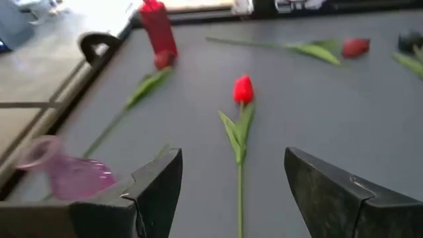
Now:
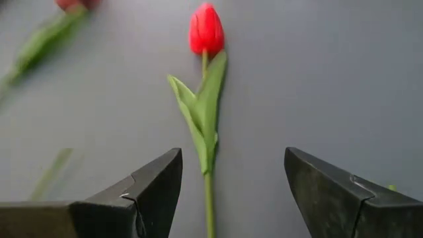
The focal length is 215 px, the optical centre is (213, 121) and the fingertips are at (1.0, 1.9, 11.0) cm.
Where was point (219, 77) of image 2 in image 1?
[249, 116]
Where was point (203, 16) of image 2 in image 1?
[242, 83]
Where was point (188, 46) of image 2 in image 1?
[231, 98]
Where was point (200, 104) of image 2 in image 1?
[238, 128]
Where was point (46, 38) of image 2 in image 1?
[149, 84]
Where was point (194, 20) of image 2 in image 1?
[236, 84]
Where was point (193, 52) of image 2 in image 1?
[234, 101]
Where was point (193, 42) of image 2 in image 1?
[235, 96]
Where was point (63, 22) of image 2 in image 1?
[160, 76]
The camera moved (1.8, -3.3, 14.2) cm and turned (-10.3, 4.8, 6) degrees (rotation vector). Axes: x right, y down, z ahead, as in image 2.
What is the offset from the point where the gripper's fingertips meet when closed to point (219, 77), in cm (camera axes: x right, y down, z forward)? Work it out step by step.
Same point in image 1: (249, 116)
Lens distortion: small
Without the rotation = (249, 116) rotated by (10.3, -4.8, -6) degrees = (228, 74)
Disparity in x = 228 − 219 = 9 px, too small to triangulate
Depth ≈ 18.1 cm
Right of the camera = (x − centre x) × depth ÷ focal length = (219 − 213) × 18.1 ÷ 215 = 0.5 cm
Down from the camera = (y − centre y) × depth ÷ focal length = (77 − 121) × 18.1 ÷ 215 = -3.7 cm
Offset = (right, down, depth) − fingertips = (0.5, -3.7, 18.1) − (1.0, 1.9, 11.0) = (-0.5, -5.6, 7.1) cm
Between the fingers? no
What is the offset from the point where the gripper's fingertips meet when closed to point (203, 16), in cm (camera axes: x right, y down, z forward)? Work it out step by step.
Same point in image 1: (242, 83)
Lens distortion: small
Without the rotation = (242, 83) rotated by (10.3, -4.8, -6) degrees = (218, 40)
Disparity in y = 40 − 16 = 24 px
Pixels from centre = 40 − 121 = -81 px
Depth = (focal length × move down − pixels from centre × move ahead) ÷ disparity = (215 × (-3.3) − (-81) × 14.2) ÷ 24 = (-709.5 − (-1150.2)) ÷ 24 = 440.7 ÷ 24 = 18.4 cm
Right of the camera = (x − centre x) × depth ÷ focal length = (203 − 213) × 18.4 ÷ 215 = -0.9 cm
Down from the camera = (y − centre y) × depth ÷ focal length = (16 − 121) × 18.4 ÷ 215 = -9.0 cm
Offset = (right, down, depth) − fingertips = (-0.9, -9.0, 18.4) − (1.0, 1.9, 11.0) = (-1.9, -10.9, 7.4) cm
Between the fingers? no
